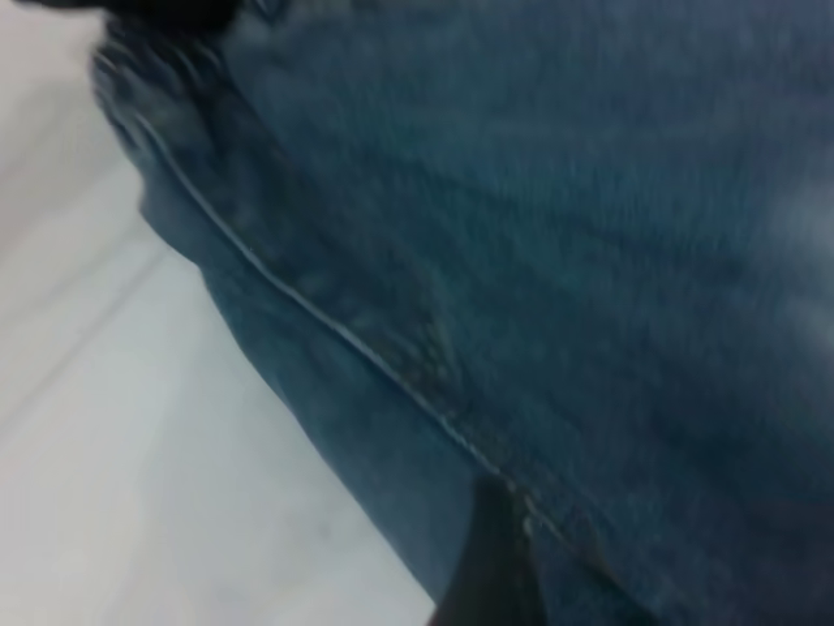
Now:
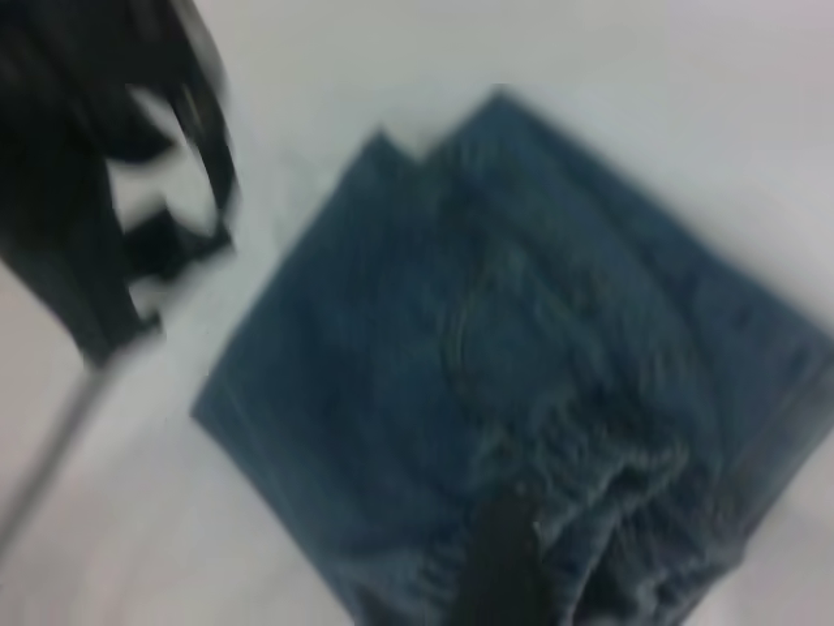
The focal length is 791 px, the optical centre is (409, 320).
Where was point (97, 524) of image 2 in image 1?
out of view
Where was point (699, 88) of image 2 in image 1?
out of view
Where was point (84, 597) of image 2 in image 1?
out of view
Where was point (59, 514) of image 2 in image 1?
out of view
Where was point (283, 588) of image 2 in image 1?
out of view
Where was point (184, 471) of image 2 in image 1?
out of view
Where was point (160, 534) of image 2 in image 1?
out of view
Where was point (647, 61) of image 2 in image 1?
out of view
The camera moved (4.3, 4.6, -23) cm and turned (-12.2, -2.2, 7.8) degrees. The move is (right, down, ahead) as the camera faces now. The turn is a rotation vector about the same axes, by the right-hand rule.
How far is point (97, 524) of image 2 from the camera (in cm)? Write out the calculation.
Match in image 1: out of view, so can't triangulate
Estimated depth ≈ 48.8 cm
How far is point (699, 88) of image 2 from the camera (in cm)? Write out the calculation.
Match in image 1: out of view, so can't triangulate
Estimated depth ≈ 41.0 cm
